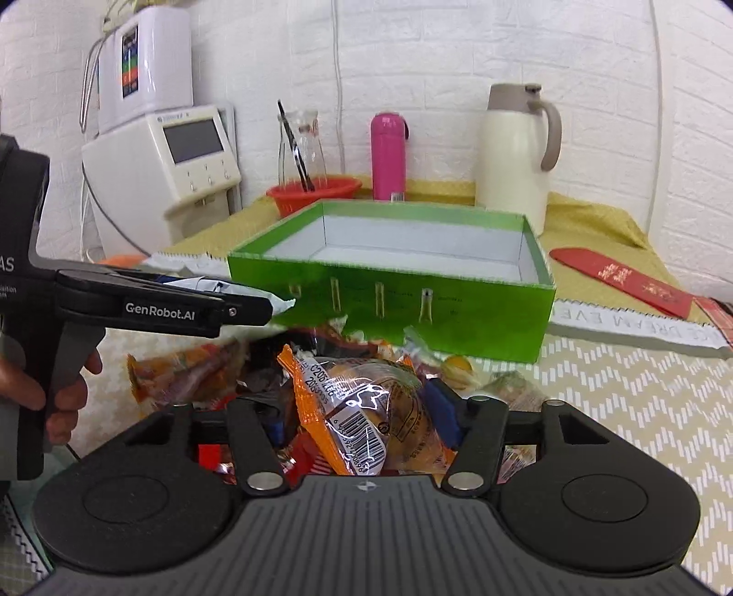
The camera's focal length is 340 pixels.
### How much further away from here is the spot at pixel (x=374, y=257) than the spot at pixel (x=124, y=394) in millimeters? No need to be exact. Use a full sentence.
The spot at pixel (x=374, y=257) sits deeper in the scene than the spot at pixel (x=124, y=394), by 219 mm.

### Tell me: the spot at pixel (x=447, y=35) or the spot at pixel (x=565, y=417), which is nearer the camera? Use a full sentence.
Comparing the spot at pixel (x=447, y=35) with the spot at pixel (x=565, y=417), the nearer to the camera is the spot at pixel (x=565, y=417).

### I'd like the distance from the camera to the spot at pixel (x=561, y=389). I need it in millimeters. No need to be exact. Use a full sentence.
The distance from the camera to the spot at pixel (x=561, y=389) is 217 mm.

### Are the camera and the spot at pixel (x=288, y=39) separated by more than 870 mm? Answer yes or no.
no

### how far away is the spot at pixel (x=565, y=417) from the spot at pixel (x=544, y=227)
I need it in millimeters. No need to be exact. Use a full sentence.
The distance separating the spot at pixel (x=544, y=227) and the spot at pixel (x=565, y=417) is roughly 580 mm.

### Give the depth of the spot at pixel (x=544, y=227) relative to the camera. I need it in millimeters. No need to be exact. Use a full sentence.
From the lens, the spot at pixel (x=544, y=227) is about 563 mm away.

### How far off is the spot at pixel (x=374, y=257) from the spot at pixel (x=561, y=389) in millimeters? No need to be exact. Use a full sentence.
Going straight from the spot at pixel (x=561, y=389) to the spot at pixel (x=374, y=257) covers 287 mm.

